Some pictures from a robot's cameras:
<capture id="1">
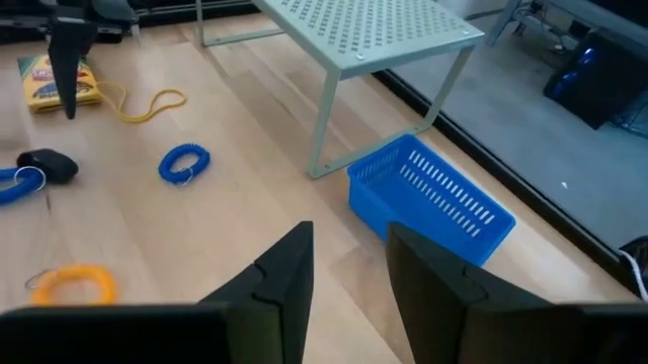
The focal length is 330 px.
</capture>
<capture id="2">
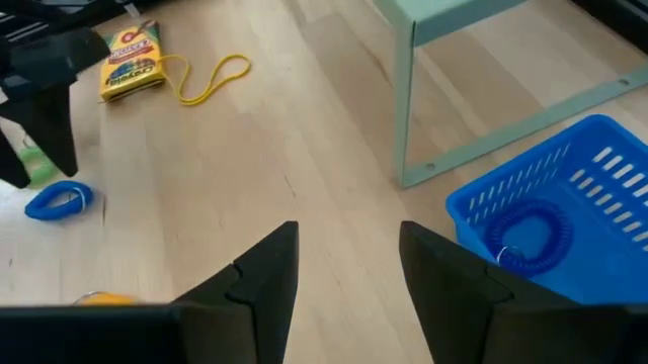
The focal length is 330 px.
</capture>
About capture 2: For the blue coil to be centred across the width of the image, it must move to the left.
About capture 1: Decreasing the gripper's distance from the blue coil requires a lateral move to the left.
